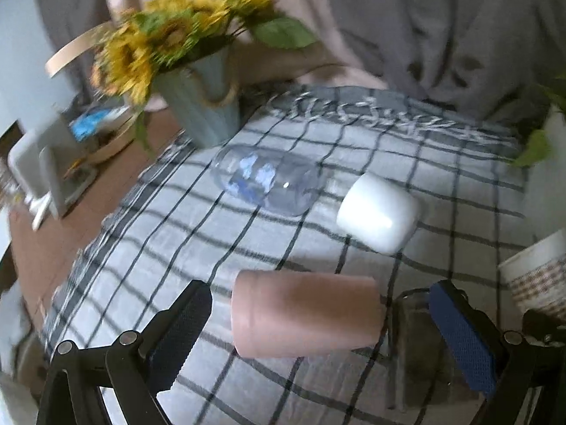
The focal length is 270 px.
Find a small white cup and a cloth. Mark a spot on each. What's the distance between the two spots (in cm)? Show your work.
Small white cup: pixel (377, 212), depth ≈ 23.1 cm
Cloth: pixel (317, 413), depth ≈ 16.8 cm
Difference in the image plane ≈ 17.1 cm
Depth difference = 23.1 - 16.8 = 6.3 cm
Straight-line distance = sqrt(difference in the image plane^2 + depth difference^2) = sqrt(17.1^2 + 6.3^2) = 18.2 cm
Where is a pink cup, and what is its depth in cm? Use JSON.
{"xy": [285, 314], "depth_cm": 16.8}
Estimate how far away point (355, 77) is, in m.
0.433
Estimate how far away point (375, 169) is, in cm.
34.6
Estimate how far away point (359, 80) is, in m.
0.430
